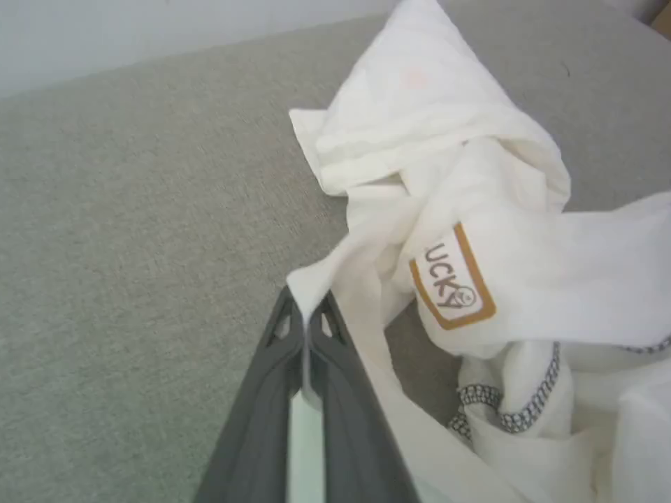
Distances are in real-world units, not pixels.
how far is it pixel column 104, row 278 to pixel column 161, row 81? 166 mm
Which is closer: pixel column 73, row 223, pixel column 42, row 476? pixel column 42, row 476
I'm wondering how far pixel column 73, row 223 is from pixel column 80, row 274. 33 mm
